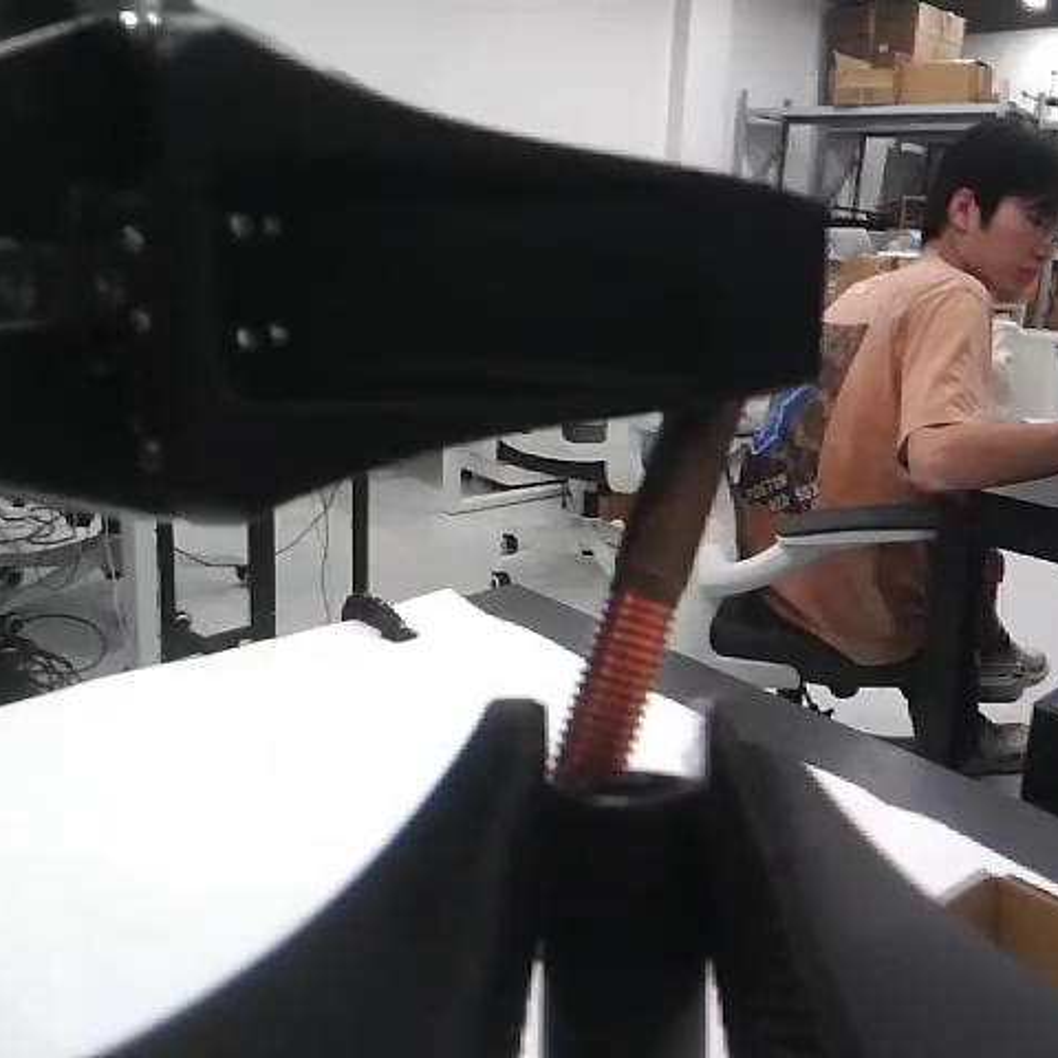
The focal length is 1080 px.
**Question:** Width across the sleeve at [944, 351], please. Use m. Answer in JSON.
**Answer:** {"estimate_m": 0.11}

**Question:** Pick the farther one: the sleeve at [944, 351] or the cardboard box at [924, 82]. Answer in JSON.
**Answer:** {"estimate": "cardboard box"}

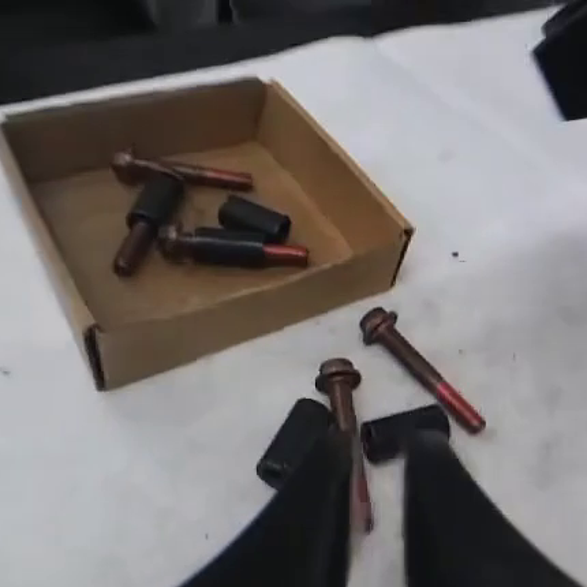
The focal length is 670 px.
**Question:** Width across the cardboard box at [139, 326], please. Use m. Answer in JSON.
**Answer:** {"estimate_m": 0.16}

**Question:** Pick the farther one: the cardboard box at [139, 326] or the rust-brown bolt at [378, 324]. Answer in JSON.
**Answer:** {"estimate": "rust-brown bolt"}

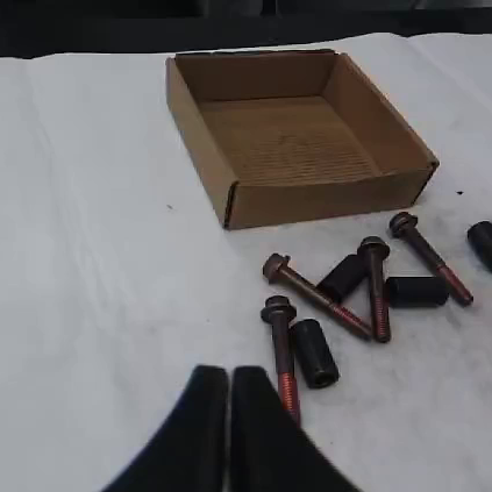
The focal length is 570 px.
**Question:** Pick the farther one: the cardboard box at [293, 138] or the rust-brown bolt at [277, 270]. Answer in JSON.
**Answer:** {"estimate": "cardboard box"}

